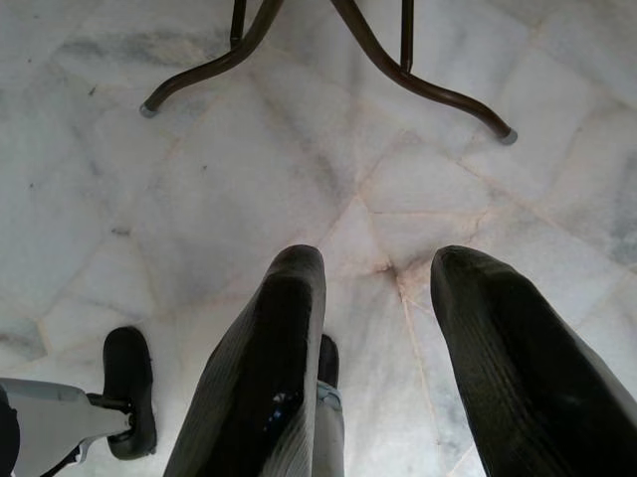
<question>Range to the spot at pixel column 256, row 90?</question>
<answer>742 millimeters</answer>
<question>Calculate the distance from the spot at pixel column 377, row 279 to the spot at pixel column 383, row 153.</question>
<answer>222 millimeters</answer>
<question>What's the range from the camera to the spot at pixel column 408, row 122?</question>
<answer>712 millimeters</answer>
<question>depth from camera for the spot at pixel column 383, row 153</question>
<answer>703 millimeters</answer>
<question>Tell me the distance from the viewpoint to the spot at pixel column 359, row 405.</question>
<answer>624 millimeters</answer>
